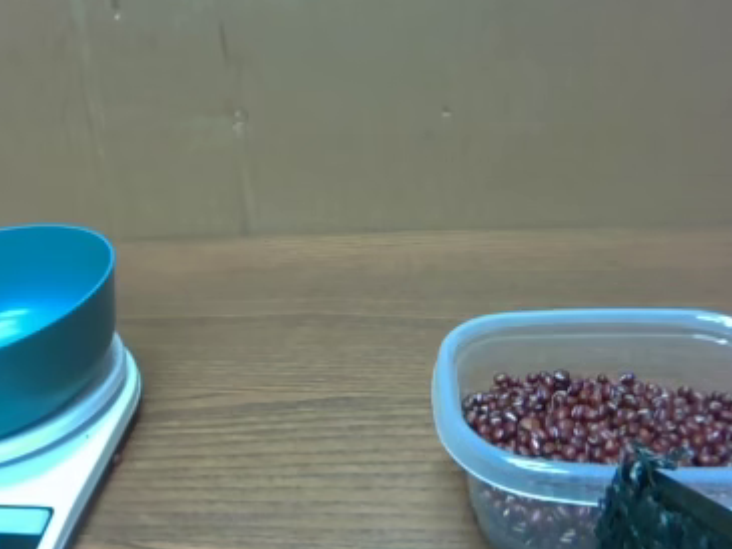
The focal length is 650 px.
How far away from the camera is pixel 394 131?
0.592 metres

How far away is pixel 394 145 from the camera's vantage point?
1.962ft

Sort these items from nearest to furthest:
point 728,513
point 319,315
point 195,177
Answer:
point 728,513, point 319,315, point 195,177

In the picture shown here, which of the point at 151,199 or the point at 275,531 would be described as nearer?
the point at 275,531

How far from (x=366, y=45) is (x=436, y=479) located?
1.226 ft

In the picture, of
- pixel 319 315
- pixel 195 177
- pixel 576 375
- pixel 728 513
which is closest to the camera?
pixel 728 513

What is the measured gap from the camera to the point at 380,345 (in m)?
0.461

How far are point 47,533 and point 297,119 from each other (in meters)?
0.408

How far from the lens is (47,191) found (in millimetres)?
636

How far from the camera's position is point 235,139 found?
1.979ft

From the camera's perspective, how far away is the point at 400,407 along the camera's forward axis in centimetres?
40.0

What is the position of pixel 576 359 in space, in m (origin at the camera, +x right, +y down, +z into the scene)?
(0.107, 0.044, 0.350)

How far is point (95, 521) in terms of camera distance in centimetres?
32.5

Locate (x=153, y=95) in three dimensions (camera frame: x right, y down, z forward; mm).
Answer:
(-200, -169, 588)

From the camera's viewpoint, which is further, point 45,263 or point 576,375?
point 45,263

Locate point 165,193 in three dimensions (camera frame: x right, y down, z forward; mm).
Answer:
(-201, -81, 631)

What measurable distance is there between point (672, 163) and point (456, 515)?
0.406m

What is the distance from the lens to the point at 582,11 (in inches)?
21.29

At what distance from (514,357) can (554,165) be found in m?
0.300

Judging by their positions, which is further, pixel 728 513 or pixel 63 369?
pixel 63 369

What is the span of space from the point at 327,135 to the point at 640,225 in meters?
0.294

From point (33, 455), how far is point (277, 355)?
0.173 meters

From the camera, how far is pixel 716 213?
609mm
